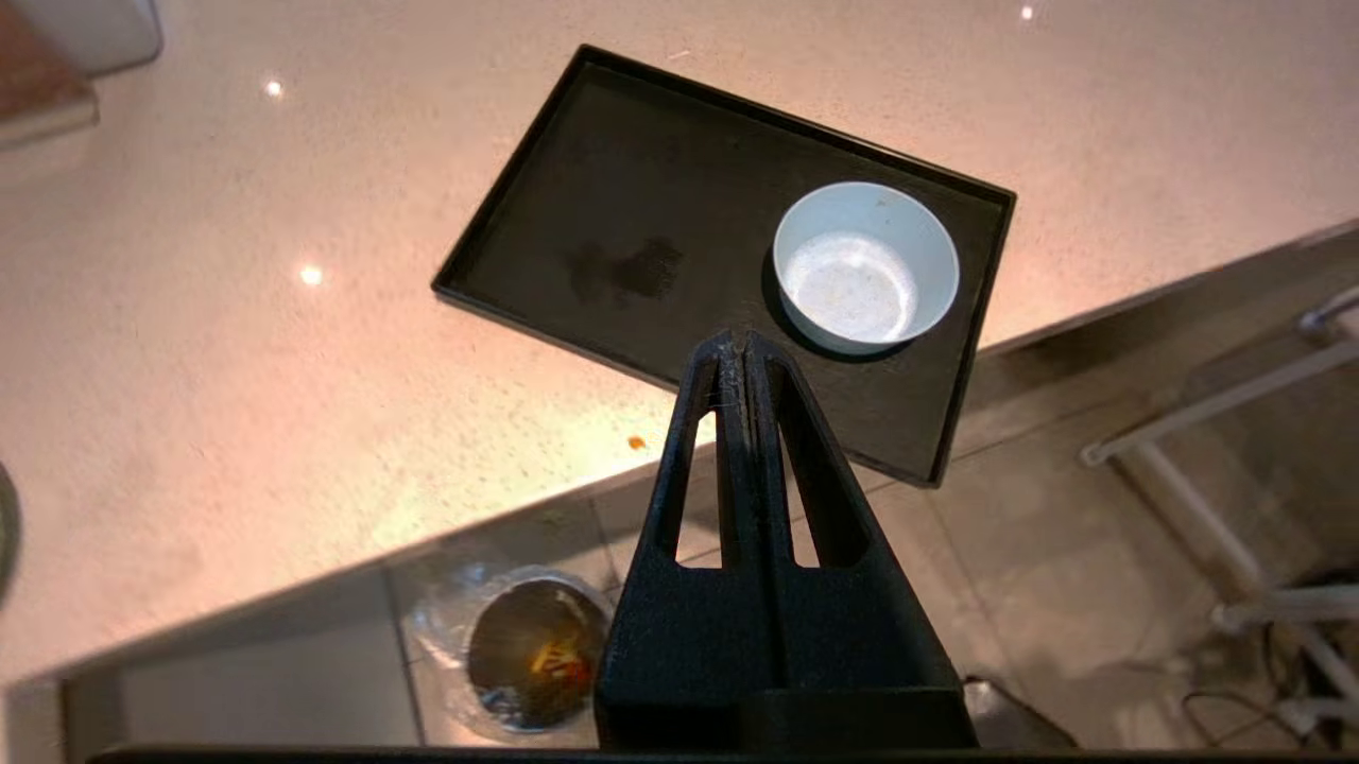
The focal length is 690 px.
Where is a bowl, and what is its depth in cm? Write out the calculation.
Position in the image: (865, 256)
Edge pixels: (779, 287), (952, 244)
Span in pixels = sqrt((952 - 779)**2 + (287 - 244)**2) = 178 px
Real span ~ 11.7 cm
Distance = focal length * real span / span in pixels = 690 * 11.7 / 178 = 45.4 cm
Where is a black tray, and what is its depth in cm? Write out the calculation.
Position in the image: (611, 253)
Edge pixels: (499, 177), (975, 342)
Span in pixels = sqrt((975 - 499)**2 + (342 - 177)**2) = 504 px
Real span ~ 36.0 cm
Distance = focal length * real span / span in pixels = 690 * 36.0 / 504 = 49.3 cm
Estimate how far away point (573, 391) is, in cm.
45.9
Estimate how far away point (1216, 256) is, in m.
0.536
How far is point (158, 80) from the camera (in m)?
0.529
